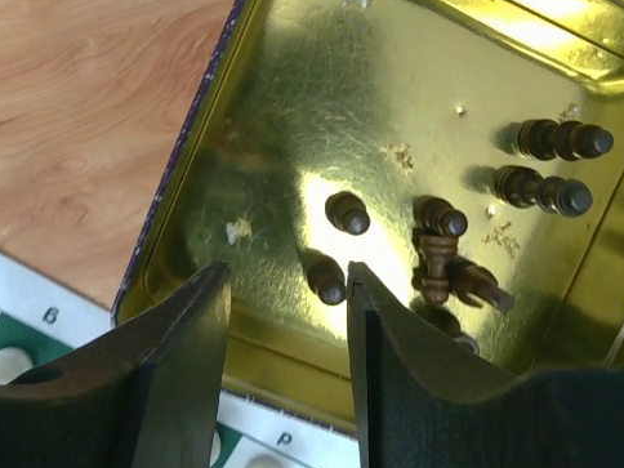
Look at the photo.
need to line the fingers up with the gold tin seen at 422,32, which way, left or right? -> right
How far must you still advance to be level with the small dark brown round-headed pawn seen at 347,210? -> About 5.6 cm, forward only.
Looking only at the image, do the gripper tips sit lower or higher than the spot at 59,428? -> In the image, the gripper tips appear higher than the spot at 59,428.
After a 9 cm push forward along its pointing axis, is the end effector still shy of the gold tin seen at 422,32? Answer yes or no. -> yes
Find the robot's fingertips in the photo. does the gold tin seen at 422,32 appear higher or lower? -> The gold tin seen at 422,32 is higher in the photo.
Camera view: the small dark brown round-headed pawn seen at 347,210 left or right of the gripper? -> Going by the photo, right.
